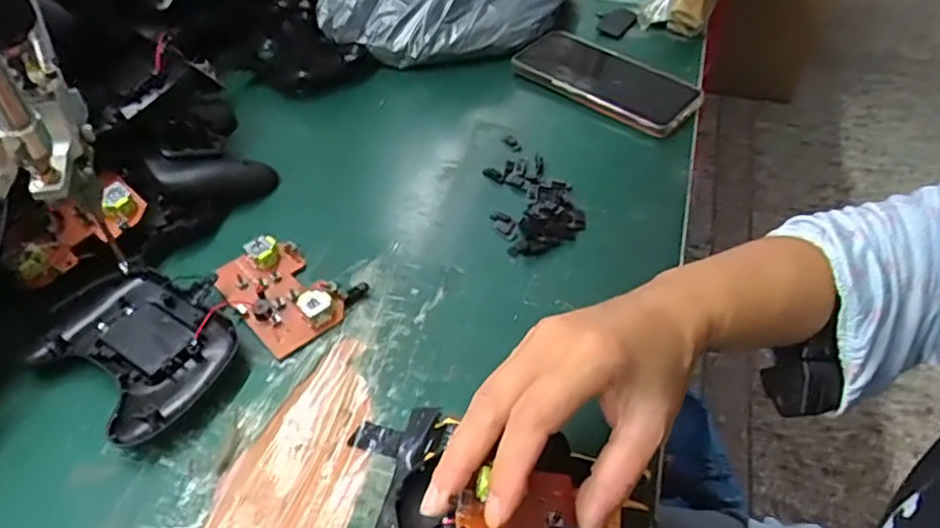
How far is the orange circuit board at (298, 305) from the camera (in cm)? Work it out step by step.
Edges: (247, 242), (335, 327)
True span ≈ 7.9 cm
Span in pixels = √((335 − 247)² + (327 − 242)²) = 122 px
Focal length ≈ 680 px
Distance from the camera = focal length × true span ÷ span in pixels = 680 × 7.9 ÷ 122 = 44.0 cm
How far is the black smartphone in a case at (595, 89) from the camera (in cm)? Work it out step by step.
Edges: (528, 46), (687, 117)
True span ≈ 15.2 cm
Span in pixels = √((687 − 528)² + (117 − 46)²) = 174 px
Distance from the camera = focal length × true span ÷ span in pixels = 680 × 15.2 ÷ 174 = 59.4 cm
